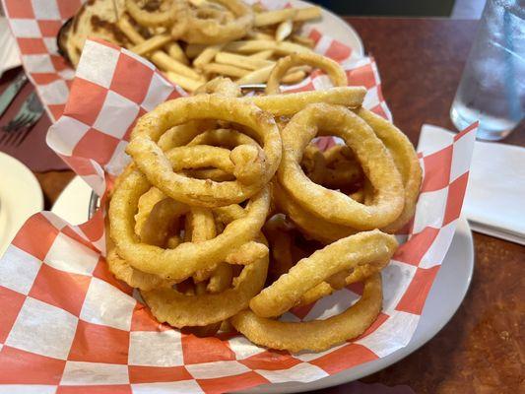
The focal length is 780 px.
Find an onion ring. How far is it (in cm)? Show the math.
Location: (184, 251)
Edges: (109, 231), (253, 237)
Span in the image = sqrt((253 - 109)**2 + (237 - 231)**2) = 144 px
True span ~ 7.7 cm
Distance = focal length * true span / span in the image = 780 * 7.7 / 144 = 41.7 cm
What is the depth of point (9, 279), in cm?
42.7
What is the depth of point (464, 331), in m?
0.496
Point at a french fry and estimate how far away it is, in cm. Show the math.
Location: (265, 46)
Edges: (225, 46), (310, 50)
Span in the image = sqrt((310 - 225)**2 + (50 - 46)**2) = 85 px
True span ~ 7.3 cm
Distance = focal length * true span / span in the image = 780 * 7.3 / 85 = 67.0 cm
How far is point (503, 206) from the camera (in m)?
0.546
